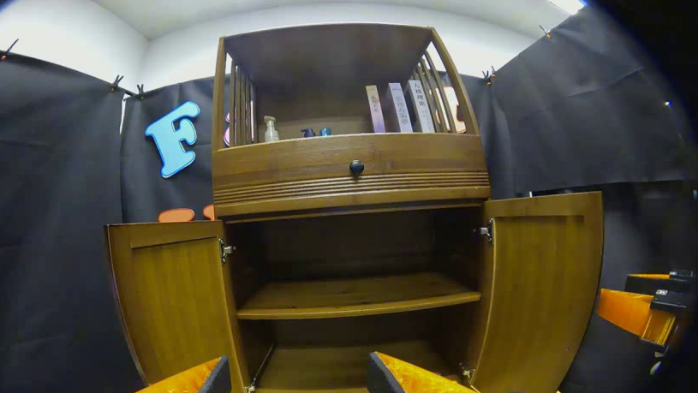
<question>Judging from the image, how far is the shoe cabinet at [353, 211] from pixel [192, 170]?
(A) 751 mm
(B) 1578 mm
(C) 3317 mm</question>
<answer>A</answer>
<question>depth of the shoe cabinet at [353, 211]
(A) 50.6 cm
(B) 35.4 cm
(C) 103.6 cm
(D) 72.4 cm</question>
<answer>A</answer>
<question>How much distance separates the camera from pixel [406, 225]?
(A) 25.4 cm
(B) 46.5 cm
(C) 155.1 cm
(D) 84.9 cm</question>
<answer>D</answer>
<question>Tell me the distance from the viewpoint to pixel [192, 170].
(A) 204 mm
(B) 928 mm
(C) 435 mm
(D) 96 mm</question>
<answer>B</answer>
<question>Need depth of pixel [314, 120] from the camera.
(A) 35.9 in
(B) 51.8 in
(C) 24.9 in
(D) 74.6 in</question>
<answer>A</answer>
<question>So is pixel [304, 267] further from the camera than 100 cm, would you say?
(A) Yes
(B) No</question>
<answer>B</answer>
